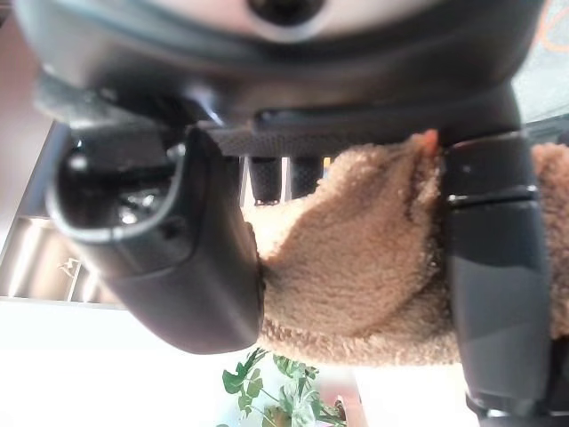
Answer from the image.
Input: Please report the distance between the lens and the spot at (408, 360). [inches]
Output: 4
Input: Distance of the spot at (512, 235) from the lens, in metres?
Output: 0.07
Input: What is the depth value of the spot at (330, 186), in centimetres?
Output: 9
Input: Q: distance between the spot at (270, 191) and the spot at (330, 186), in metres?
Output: 0.05
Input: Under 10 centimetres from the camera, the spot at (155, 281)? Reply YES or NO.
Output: YES
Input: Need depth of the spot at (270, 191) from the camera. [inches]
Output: 5
